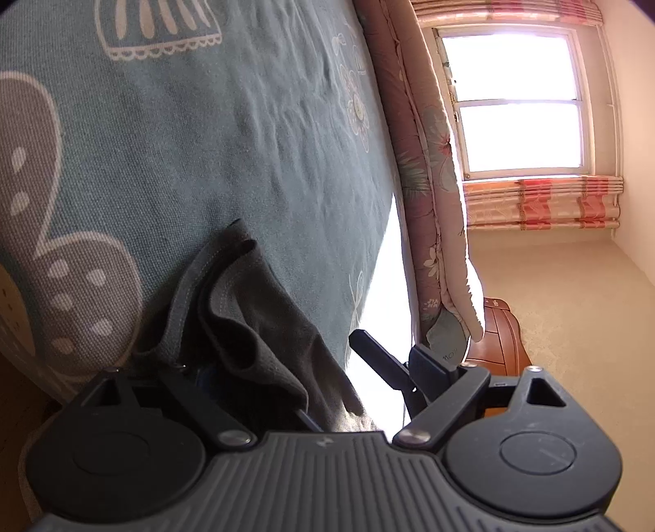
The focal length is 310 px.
what's the real distance the surface at (x=376, y=121) to the surface at (x=572, y=248)
I need it in m. Answer in JSON.
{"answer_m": 2.07}
I'd like the distance from the camera to the surface at (x=572, y=248). I need it in m. Answer in JSON.
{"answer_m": 1.71}
Taking the surface at (x=233, y=244) as the reference, how far behind it is the surface at (x=376, y=121) in depth? I need it in m. Answer in JSON.
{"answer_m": 0.44}
From the camera's point of view, which is nearer: the surface at (x=193, y=163) or the surface at (x=579, y=289)? Answer in JSON.
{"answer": "surface at (x=193, y=163)"}
Which is more close to camera, the surface at (x=578, y=322) or the surface at (x=502, y=240)? Answer in JSON.
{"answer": "surface at (x=578, y=322)"}
Please estimate how far the surface at (x=579, y=289) lies from the surface at (x=233, y=244). I need it in m. Answer in JSON.
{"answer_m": 2.15}
